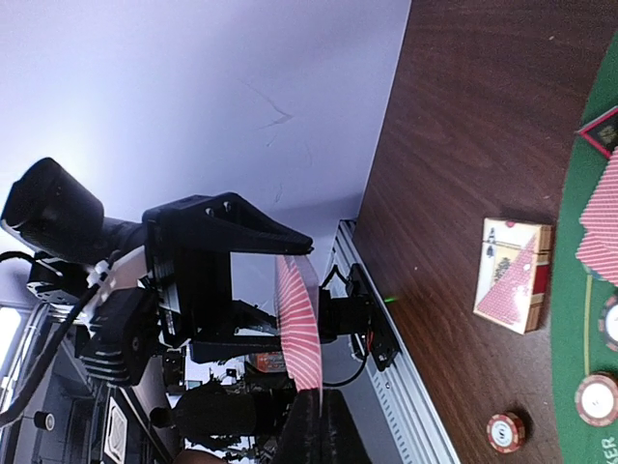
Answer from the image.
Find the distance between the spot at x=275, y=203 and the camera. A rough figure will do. Approximately 0.64 metres.
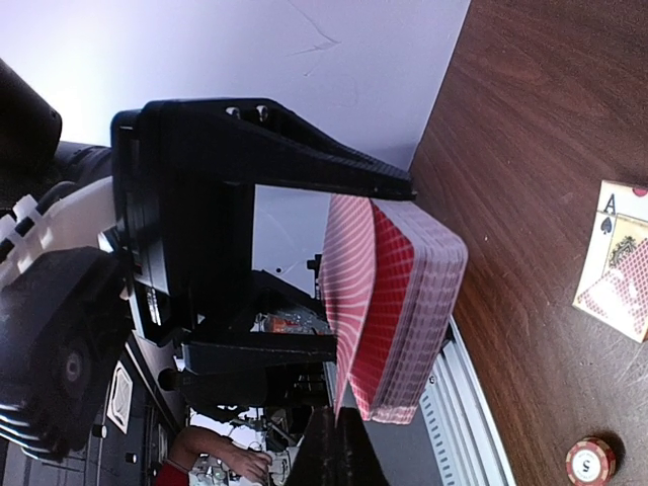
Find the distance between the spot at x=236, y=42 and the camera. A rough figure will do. Approximately 0.40 metres.
